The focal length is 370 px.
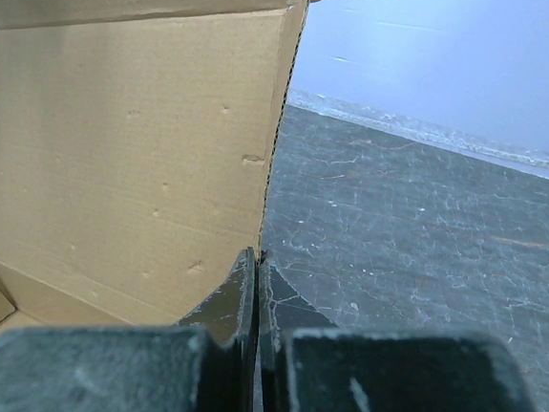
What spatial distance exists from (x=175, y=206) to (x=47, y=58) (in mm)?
142

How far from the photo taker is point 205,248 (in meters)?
0.199

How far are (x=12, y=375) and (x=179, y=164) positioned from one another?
0.584 feet

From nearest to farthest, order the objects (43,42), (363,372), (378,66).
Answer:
(363,372)
(43,42)
(378,66)

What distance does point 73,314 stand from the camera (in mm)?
271

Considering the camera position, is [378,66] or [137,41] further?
[378,66]

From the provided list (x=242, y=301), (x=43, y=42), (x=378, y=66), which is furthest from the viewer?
(x=378, y=66)

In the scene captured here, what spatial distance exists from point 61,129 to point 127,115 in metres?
0.062

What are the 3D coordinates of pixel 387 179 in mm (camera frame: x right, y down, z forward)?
(150, -35, 503)

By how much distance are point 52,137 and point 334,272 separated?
273mm

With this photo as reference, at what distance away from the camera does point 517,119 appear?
515mm

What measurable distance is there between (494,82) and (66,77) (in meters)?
0.511

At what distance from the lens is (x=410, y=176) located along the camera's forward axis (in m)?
0.511

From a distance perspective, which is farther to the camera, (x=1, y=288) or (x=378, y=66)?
(x=378, y=66)

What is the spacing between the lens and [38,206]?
263 millimetres

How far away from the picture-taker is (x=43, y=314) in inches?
11.86

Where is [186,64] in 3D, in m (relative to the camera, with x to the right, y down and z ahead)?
(-0.046, -0.074, 0.195)

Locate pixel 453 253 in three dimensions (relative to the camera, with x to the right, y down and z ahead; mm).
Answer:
(191, 51, 402)

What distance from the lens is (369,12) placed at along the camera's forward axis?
532 mm

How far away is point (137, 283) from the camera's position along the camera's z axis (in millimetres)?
226

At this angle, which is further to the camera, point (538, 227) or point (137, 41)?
point (538, 227)

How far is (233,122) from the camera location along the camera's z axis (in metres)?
0.185

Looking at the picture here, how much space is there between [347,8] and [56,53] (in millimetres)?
432
